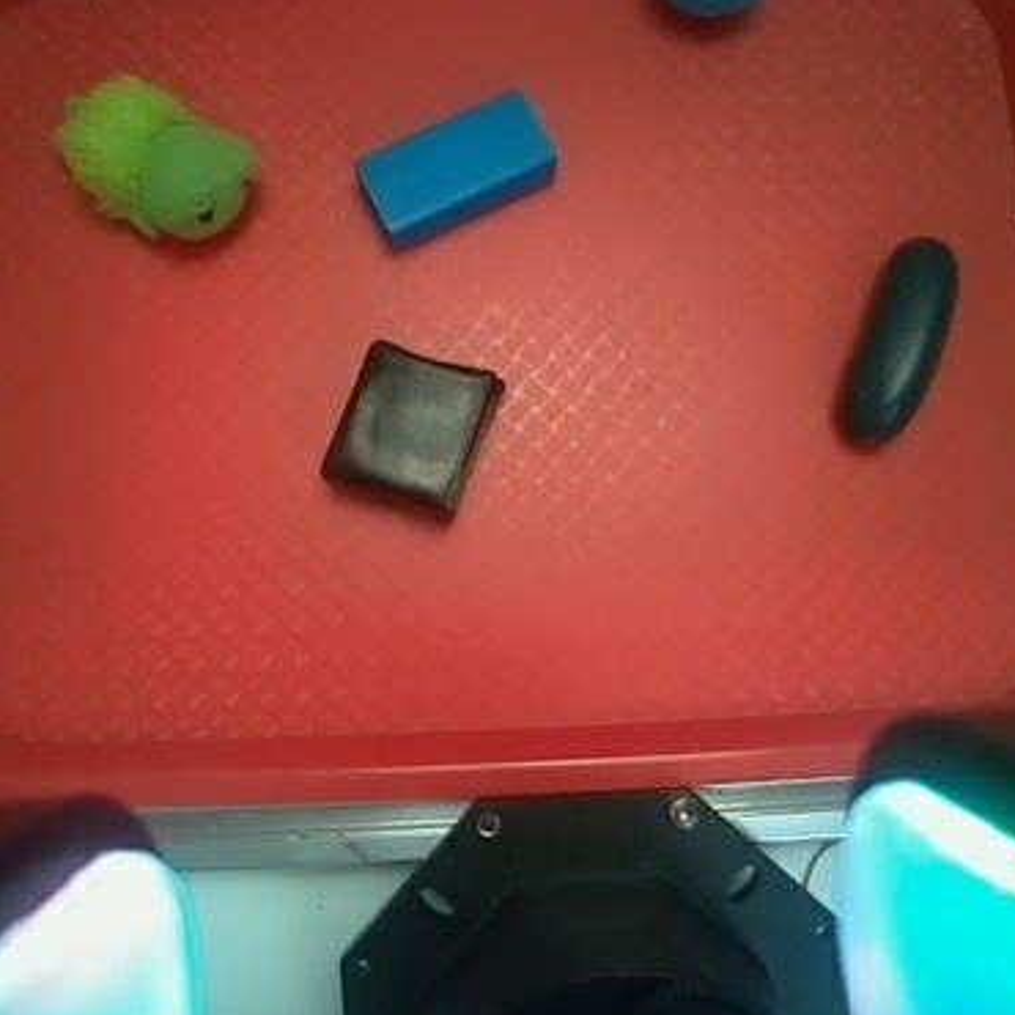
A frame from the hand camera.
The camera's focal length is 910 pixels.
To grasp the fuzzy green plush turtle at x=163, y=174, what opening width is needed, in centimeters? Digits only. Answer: 3.9
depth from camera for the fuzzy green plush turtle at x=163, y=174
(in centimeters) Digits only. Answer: 26.5
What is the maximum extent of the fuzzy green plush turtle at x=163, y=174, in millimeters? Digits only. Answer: 61
